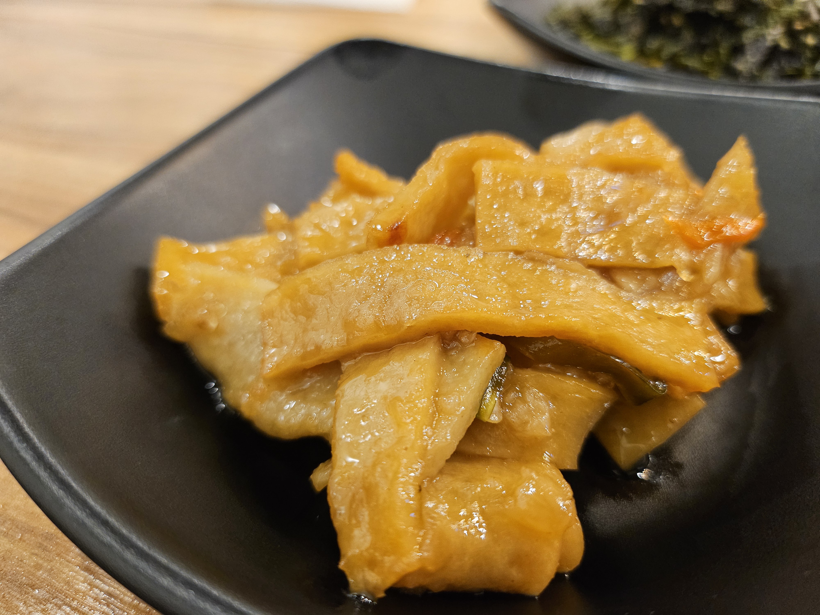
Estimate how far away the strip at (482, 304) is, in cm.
10.7
